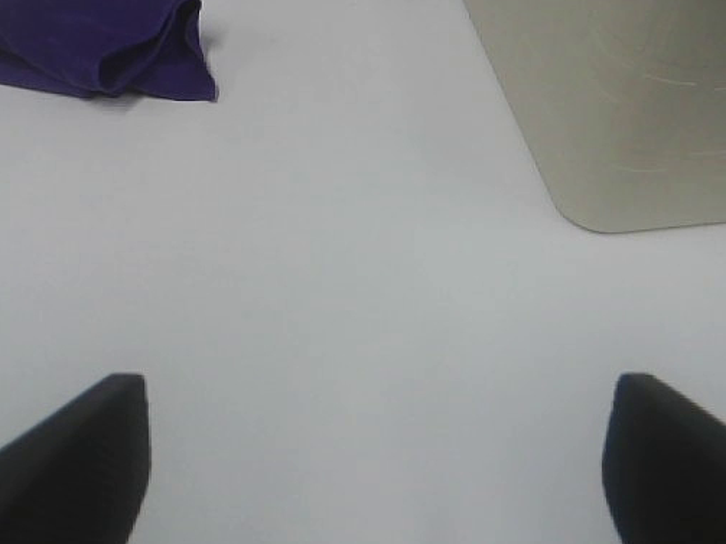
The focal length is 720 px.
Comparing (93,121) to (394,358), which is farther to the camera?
(93,121)

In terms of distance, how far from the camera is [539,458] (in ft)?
1.254

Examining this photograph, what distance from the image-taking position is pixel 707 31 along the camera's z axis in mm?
345

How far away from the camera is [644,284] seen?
45.0 centimetres

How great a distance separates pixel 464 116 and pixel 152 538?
358mm

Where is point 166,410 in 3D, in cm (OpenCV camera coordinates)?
(-10.7, 7.5, 40.3)

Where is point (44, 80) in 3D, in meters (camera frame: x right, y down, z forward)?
(-0.245, -0.148, 0.559)

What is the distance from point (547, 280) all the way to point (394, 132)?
0.548 ft

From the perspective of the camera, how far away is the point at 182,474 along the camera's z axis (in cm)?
38.0

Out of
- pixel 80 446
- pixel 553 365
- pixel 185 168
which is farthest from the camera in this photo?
pixel 185 168

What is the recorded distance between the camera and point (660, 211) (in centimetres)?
45.8

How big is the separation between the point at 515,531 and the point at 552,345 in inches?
4.36

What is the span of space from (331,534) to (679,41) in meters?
0.296

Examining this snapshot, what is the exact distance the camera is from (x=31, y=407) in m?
0.405

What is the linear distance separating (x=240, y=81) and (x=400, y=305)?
24.9 cm

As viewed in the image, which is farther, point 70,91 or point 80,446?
point 70,91

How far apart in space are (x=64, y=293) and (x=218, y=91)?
0.205 m

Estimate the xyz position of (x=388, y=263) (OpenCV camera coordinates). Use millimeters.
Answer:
(17, -6, 461)

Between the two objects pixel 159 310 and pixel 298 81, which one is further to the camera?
pixel 298 81

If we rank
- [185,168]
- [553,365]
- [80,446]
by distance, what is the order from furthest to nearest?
1. [185,168]
2. [553,365]
3. [80,446]

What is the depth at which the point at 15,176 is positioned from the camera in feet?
1.680

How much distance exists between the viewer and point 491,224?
481mm

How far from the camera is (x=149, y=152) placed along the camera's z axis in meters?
0.526
